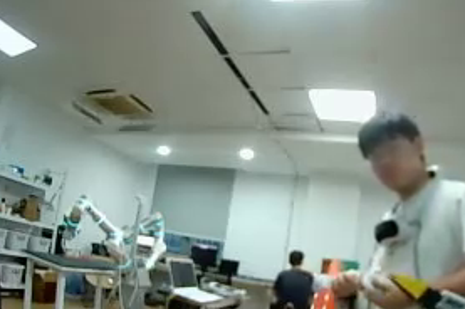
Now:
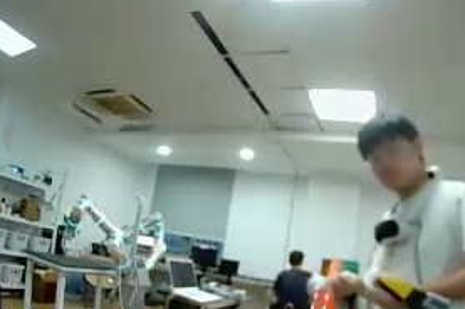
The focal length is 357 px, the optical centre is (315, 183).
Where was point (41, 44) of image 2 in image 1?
[40, 44]
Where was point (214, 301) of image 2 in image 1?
[213, 301]
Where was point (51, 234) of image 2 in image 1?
[51, 234]
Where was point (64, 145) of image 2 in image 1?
[64, 145]
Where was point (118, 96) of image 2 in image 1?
[118, 96]
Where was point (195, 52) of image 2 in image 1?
[195, 52]
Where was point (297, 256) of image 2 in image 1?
[297, 256]
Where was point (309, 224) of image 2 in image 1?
[309, 224]
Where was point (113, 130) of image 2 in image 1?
[113, 130]
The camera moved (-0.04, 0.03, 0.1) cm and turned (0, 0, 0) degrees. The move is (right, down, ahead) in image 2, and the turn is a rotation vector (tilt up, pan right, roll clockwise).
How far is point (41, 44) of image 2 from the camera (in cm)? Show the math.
Same point in image 1: (40, 44)
Lens distortion: too large to triangulate
Depth by eye ≈ 243.0 cm
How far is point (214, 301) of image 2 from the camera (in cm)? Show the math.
Same point in image 1: (213, 301)
Lens distortion: too large to triangulate
Depth by eye ≈ 234.3 cm
